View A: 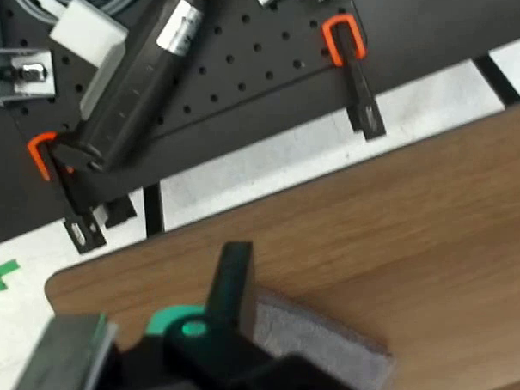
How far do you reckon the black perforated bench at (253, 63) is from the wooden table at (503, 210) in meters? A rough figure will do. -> 0.27 m.
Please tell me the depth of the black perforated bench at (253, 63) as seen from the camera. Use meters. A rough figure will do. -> 0.54 m.
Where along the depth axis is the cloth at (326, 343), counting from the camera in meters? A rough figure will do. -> 0.63 m.
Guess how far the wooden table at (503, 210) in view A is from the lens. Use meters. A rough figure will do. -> 0.59 m.
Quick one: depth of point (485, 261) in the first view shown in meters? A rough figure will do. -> 0.60 m.
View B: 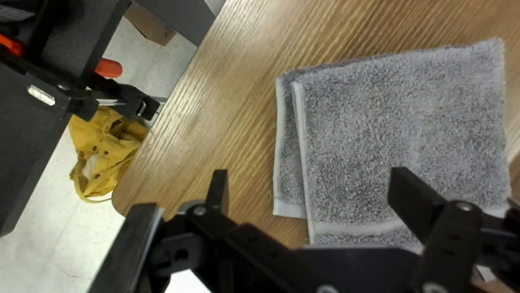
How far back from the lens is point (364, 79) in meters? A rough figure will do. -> 0.24 m.
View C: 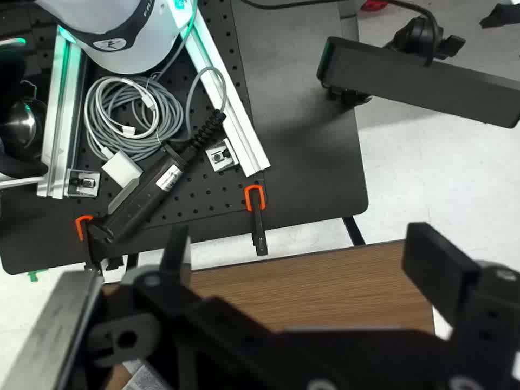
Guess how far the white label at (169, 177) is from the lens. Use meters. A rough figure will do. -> 0.58 m.
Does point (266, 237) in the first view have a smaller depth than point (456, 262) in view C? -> Nope.
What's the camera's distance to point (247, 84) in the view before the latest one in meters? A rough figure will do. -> 0.27 m.
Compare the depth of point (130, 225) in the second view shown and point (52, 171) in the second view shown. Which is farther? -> Point (52, 171) in the second view shown.
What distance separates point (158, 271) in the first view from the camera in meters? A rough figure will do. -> 0.64 m.
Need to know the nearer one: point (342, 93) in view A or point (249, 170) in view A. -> Point (342, 93) in view A.
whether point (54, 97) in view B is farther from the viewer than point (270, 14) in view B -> Nope.
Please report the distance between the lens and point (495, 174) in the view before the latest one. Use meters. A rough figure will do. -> 0.25 m.
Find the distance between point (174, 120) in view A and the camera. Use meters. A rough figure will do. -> 0.56 m.
